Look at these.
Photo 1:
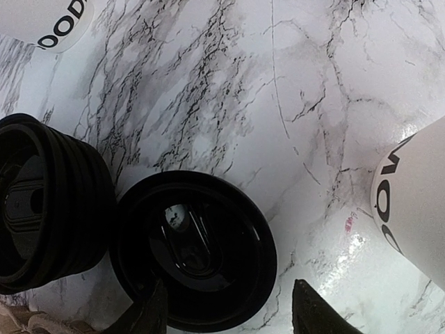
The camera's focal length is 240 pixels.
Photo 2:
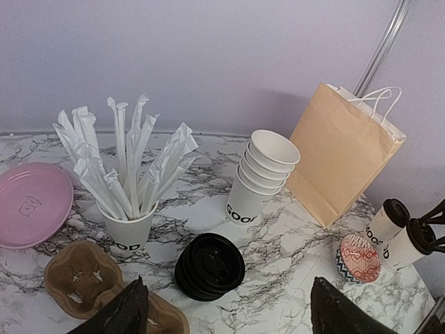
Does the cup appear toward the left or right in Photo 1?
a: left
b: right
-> a
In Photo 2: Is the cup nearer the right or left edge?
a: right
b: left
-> b
